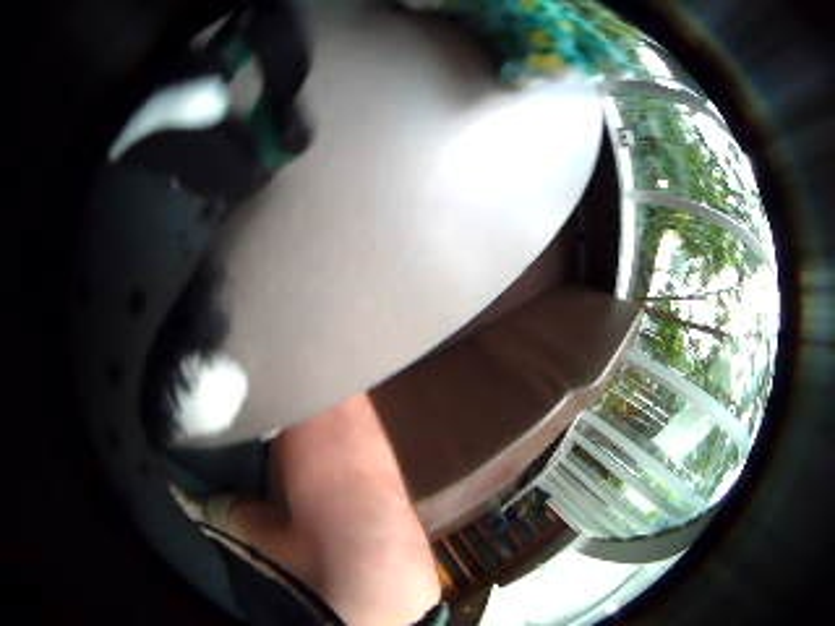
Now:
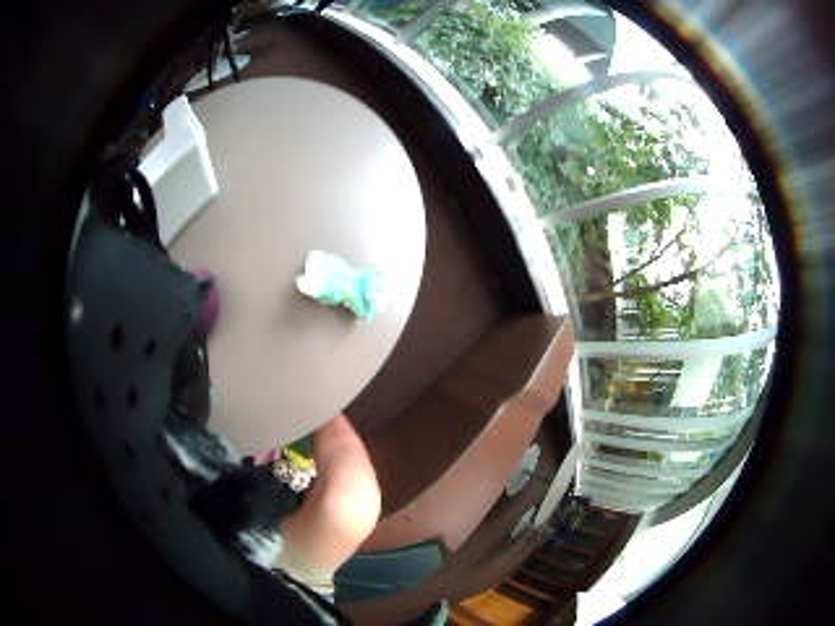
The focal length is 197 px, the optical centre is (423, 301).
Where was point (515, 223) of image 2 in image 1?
[623, 182]
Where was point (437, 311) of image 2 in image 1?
hidden
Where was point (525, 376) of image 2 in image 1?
[594, 368]
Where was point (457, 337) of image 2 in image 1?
[516, 289]
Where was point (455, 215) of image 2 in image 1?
hidden
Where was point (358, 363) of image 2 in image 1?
[460, 298]
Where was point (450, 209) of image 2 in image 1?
hidden
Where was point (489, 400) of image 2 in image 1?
[547, 384]
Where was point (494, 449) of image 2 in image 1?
[530, 445]
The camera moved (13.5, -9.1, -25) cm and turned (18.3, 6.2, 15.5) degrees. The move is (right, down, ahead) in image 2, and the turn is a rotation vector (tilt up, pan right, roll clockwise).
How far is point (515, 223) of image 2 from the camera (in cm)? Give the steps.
Same point in image 1: (623, 182)
Lens distortion: too large to triangulate
Depth by eye ≈ 101.9 cm
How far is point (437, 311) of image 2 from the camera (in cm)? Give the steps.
Same point in image 1: hidden, so can't triangulate
Depth by eye ≈ 106.7 cm
